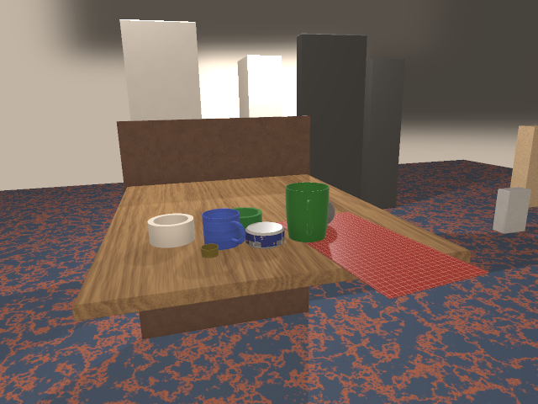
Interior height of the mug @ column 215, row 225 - 6.0 centimeters
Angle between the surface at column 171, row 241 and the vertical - 0°
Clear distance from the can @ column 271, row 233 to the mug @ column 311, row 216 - 1.2 centimeters
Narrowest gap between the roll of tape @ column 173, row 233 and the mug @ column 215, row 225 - 3.0 centimeters
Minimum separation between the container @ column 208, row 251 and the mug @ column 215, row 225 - 0.9 centimeters
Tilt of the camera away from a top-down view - 76°
